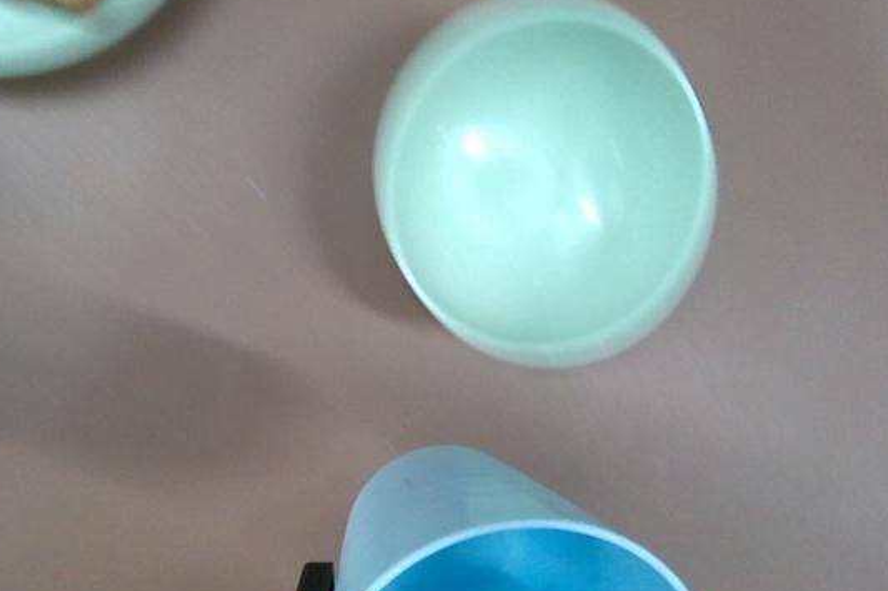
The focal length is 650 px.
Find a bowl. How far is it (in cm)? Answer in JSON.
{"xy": [543, 173], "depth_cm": 28.6}
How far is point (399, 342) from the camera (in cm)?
30.6
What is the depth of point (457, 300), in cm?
27.3
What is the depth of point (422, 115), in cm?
25.3
